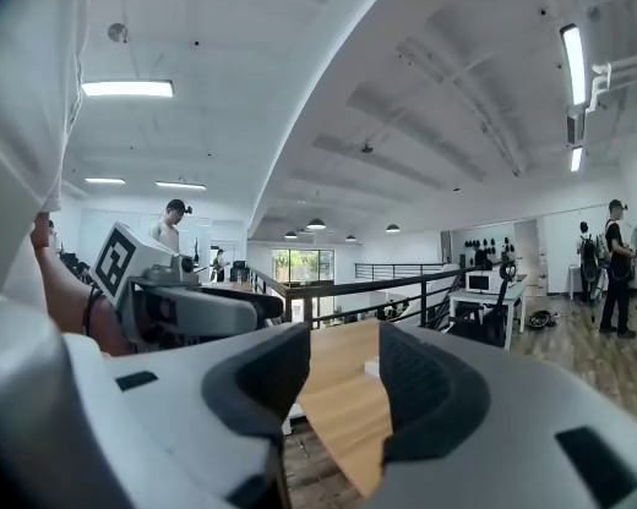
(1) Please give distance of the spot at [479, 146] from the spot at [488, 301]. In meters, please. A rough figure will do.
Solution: Close to 3.51 meters.
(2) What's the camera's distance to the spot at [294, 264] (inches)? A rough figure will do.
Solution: 268 inches.
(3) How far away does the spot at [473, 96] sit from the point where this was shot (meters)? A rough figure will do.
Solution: 1.45 meters, roughly.
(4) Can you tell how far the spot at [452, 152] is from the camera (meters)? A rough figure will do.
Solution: 3.16 meters.
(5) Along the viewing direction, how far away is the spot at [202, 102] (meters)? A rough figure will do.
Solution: About 2.22 meters from the camera.
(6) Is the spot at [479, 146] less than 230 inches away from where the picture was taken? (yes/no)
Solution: Yes
